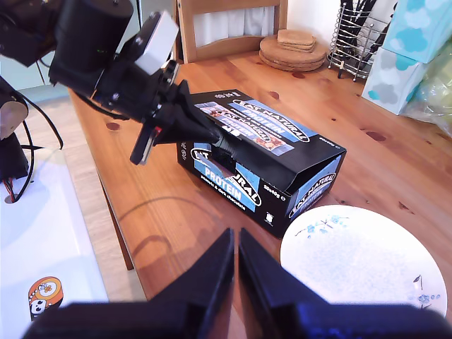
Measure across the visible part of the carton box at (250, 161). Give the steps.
True size ~ 16.4 cm
Edges: (229, 200), (277, 112)
Apparent size = sqrt((277 - 229)**2 + (200 - 112)**2) = 100 px
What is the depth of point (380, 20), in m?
0.774
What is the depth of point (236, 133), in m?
0.437
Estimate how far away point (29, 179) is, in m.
0.475
